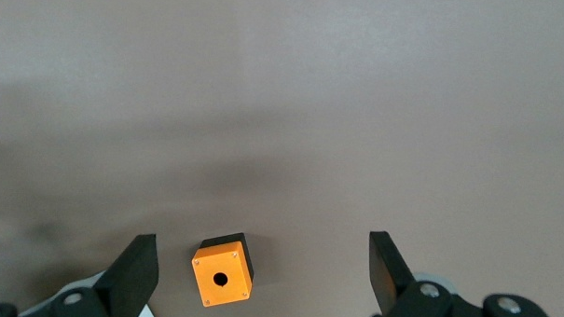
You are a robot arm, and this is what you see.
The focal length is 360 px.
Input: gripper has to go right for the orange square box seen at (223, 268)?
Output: no
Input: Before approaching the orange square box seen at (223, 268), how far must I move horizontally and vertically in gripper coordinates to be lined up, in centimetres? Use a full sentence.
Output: To center the orange square box seen at (223, 268) on the tool axis, the gripper moves 8.0 cm left and 21.8 cm down.
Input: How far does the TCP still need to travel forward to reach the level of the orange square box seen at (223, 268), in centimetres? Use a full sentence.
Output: The orange square box seen at (223, 268) lies ahead of the gripper tips, along the gripper axis, by 34.2 cm.
